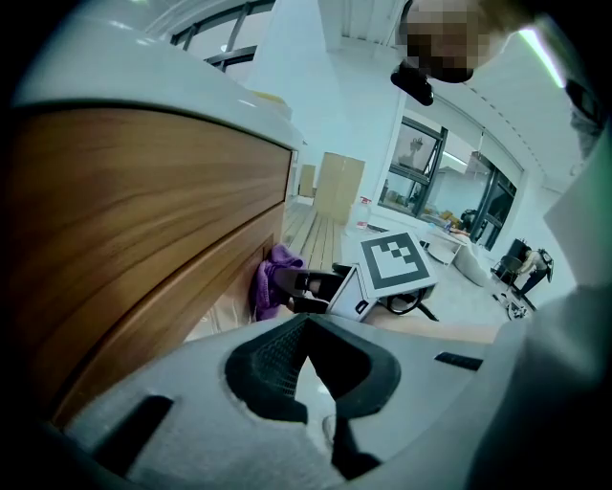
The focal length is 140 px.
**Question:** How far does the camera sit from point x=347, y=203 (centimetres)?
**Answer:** 217.2

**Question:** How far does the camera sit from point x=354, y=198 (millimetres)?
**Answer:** 2131

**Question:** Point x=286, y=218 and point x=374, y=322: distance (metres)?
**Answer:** 1.423

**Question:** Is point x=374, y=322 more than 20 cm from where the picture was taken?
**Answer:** no

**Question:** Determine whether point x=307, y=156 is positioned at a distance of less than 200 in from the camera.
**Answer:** yes

